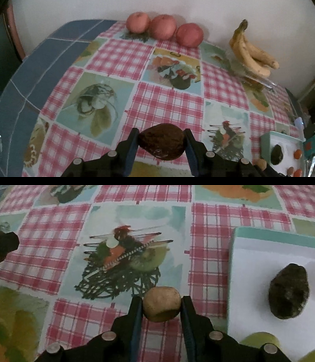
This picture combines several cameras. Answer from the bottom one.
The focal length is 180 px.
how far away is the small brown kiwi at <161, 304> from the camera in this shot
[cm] 10.7 cm.
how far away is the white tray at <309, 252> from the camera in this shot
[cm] 14.8 cm.
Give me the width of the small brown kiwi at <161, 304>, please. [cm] 2.4 cm.
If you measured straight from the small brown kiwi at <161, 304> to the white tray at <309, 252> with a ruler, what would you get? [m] 0.168 m.
